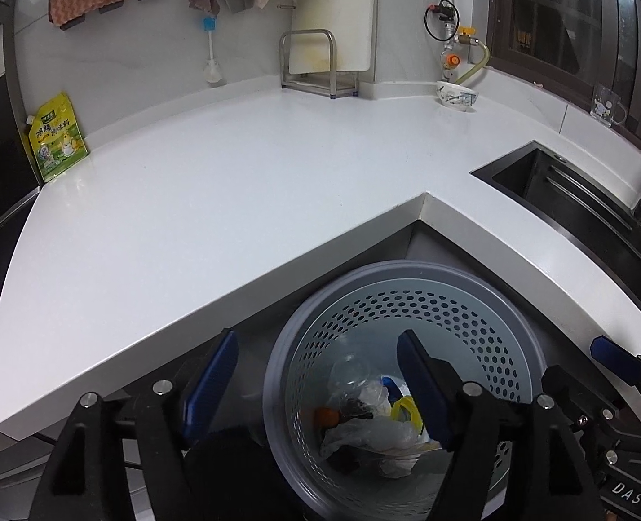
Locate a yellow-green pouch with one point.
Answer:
(55,139)

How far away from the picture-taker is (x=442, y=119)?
1.566ft

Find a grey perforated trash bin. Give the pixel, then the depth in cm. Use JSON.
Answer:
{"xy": [466, 320], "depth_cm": 28.9}

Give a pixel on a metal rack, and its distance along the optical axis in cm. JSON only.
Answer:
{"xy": [332, 66], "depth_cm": 48.7}

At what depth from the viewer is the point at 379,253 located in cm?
29.5

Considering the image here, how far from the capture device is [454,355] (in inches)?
12.69

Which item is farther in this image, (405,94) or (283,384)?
(405,94)

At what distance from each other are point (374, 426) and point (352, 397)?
96 mm

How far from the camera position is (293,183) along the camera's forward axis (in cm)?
26.8

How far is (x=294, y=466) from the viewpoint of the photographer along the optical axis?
0.503ft

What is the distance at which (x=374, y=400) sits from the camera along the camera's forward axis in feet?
1.230

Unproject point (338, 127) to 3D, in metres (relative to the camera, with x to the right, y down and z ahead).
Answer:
(0.028, -0.208, 0.394)

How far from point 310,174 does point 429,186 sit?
0.419 feet

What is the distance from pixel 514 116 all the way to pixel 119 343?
0.903m

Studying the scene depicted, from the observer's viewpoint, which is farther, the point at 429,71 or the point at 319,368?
the point at 429,71

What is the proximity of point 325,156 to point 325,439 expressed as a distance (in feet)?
1.189

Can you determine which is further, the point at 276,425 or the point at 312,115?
the point at 312,115

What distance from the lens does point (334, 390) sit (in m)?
0.393

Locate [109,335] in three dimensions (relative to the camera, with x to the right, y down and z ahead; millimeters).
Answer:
(-144, 51, 143)

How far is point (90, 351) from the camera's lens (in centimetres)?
13.2

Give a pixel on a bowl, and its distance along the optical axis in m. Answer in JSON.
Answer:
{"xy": [456, 95], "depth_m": 0.522}
